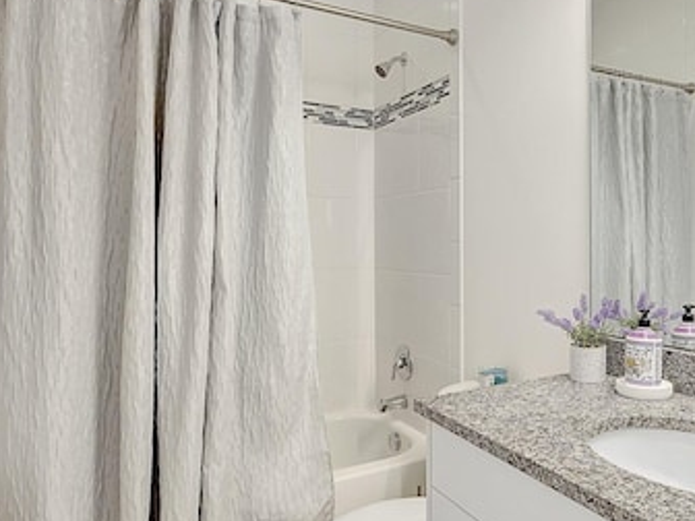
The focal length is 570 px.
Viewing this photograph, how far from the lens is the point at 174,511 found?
1.73 metres

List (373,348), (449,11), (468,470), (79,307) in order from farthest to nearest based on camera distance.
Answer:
(373,348) > (449,11) > (79,307) > (468,470)

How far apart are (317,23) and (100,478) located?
1.91 meters

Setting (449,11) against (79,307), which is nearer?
(79,307)

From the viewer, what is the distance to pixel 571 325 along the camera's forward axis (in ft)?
4.56

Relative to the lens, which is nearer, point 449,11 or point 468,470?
point 468,470

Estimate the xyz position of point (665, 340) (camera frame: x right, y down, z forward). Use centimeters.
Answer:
(74, 19, 123)

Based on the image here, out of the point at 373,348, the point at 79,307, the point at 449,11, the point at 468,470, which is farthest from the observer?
the point at 373,348

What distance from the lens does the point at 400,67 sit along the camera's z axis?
2.45 meters

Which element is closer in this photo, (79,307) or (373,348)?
(79,307)

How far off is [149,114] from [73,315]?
0.58 meters

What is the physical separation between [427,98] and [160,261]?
1.16m

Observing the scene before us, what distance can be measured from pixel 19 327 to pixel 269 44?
107cm

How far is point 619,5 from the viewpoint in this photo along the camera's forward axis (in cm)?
133

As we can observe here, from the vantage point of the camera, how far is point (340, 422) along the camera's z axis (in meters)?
2.62

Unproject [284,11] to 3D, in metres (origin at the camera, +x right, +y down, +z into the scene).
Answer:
(-0.19, -0.81, 1.91)

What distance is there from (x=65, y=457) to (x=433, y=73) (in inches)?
67.3

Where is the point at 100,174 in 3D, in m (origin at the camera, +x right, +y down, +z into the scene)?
(-0.66, -0.24, 1.74)

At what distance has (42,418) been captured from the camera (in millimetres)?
1649

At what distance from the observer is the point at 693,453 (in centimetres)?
99

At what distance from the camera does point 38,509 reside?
166 cm

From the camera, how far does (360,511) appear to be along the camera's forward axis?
1732 millimetres

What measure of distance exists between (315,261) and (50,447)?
1234 mm
